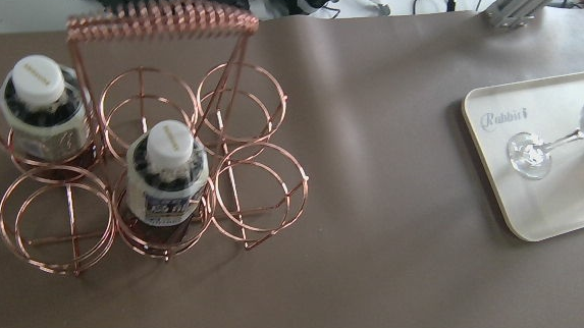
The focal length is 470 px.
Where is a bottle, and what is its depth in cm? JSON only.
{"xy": [167, 159], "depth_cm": 37.0}
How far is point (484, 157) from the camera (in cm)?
68.0
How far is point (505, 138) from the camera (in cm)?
70.3
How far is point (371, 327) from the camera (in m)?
0.561
